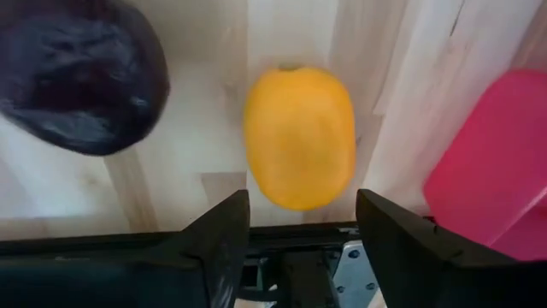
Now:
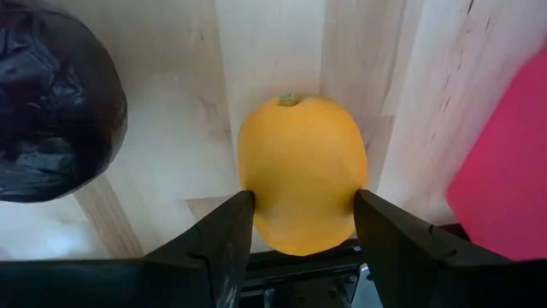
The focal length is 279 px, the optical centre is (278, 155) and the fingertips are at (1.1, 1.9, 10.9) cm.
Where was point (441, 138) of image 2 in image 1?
[421, 139]
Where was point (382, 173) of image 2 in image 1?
[369, 165]
